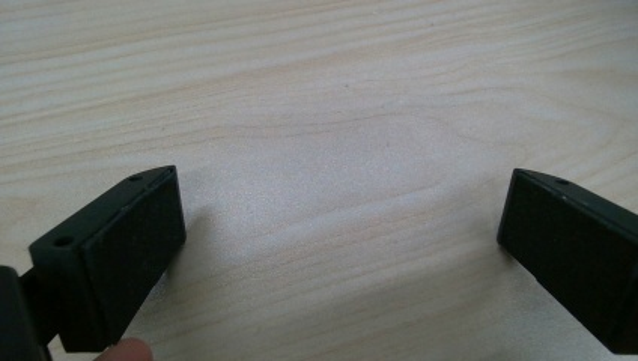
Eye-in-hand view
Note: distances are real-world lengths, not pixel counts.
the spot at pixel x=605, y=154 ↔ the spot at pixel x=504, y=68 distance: 4.5 centimeters.
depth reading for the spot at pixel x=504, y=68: 12.4 centimeters.
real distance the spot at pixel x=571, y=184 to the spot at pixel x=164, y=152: 11.4 centimeters.
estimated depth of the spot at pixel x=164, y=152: 10.7 centimeters.
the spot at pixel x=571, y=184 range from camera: 7.4 centimeters.
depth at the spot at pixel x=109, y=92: 11.7 centimeters.
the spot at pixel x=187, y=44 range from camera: 12.6 centimeters.
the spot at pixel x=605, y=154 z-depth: 11.0 centimeters.
